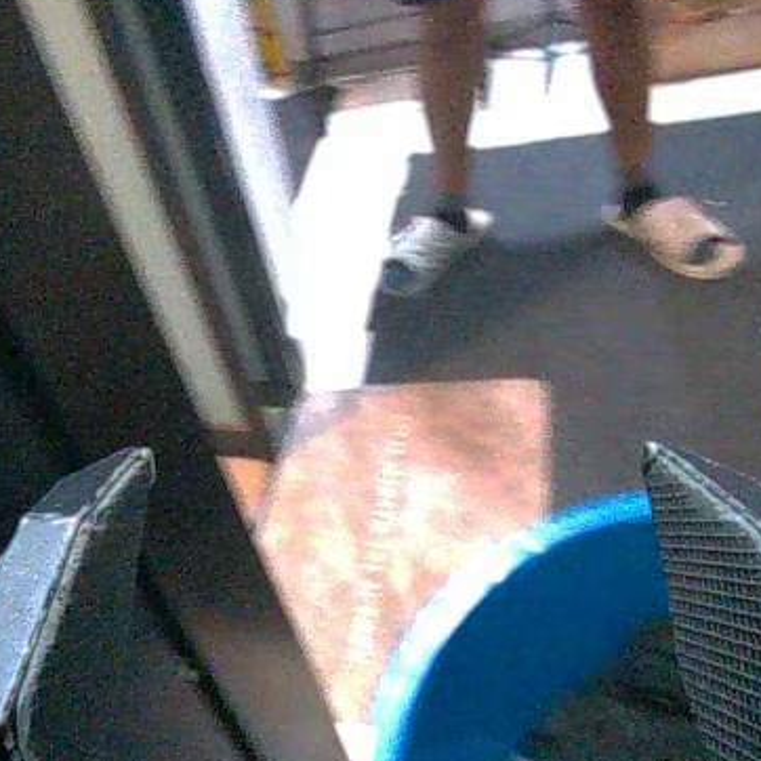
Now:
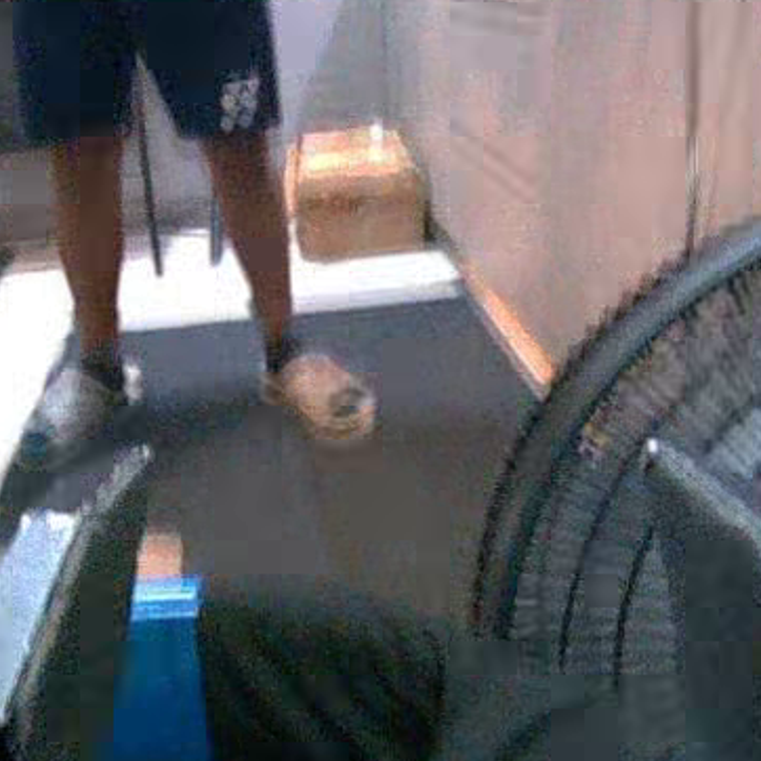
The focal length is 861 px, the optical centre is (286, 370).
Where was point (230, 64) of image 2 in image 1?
out of view
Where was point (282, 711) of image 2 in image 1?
out of view
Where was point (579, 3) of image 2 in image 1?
out of view
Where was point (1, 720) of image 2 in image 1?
on the gripper
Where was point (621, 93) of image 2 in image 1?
out of view
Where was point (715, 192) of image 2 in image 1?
out of view
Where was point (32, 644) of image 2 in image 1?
on the gripper
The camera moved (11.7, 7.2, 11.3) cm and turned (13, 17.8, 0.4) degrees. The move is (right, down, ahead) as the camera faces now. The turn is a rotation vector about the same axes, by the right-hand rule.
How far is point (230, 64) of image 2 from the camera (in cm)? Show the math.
Same point in image 1: out of view, so can't triangulate
Depth by eye ≈ 111.7 cm
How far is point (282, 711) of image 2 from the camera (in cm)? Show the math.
Same point in image 1: out of view, so can't triangulate
Depth by eye ≈ 29.4 cm
